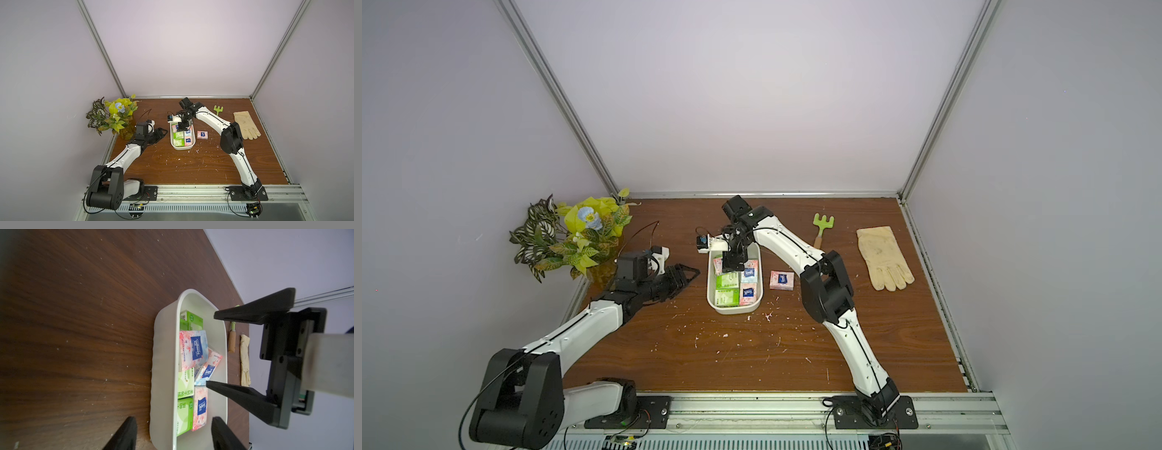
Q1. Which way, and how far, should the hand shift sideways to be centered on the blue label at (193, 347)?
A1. Right by 0.025 metres.

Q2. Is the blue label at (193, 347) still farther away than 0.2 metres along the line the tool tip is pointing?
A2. No.

